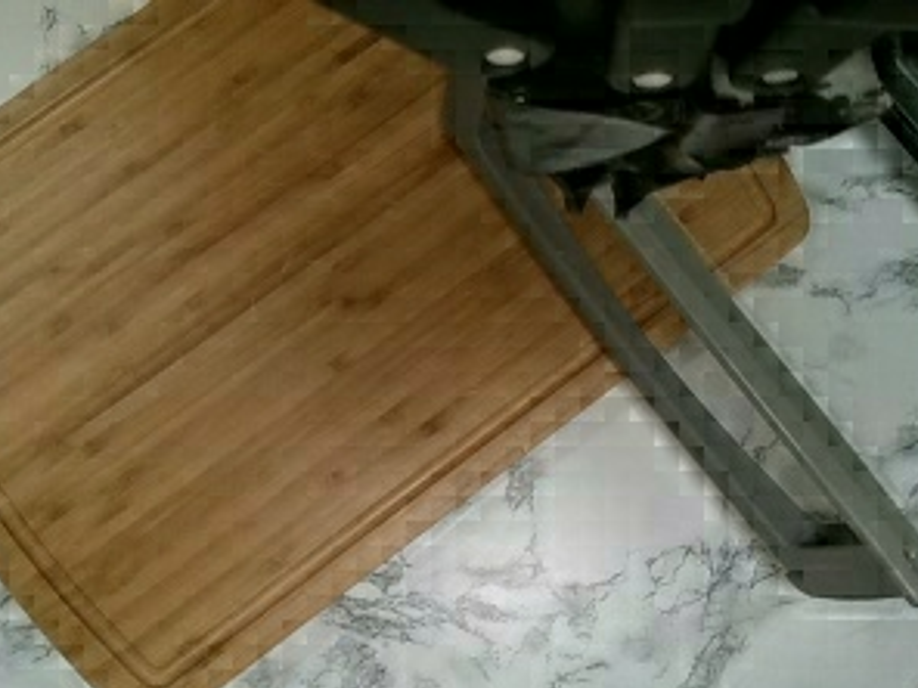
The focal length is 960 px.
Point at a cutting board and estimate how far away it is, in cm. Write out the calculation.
Pixel: (227, 326)
Endpoints: (45, 79), (385, 556)
Apparent size = √((385 − 45)² + (556 − 79)²) = 586 px
Actual size ≈ 29.4 cm
Distance from the camera = focal length × actual size / apparent size = 960 × 29.4 / 586 = 48.2 cm
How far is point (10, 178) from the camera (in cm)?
47.5
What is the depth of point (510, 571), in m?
0.45
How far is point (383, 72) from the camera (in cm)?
47.7
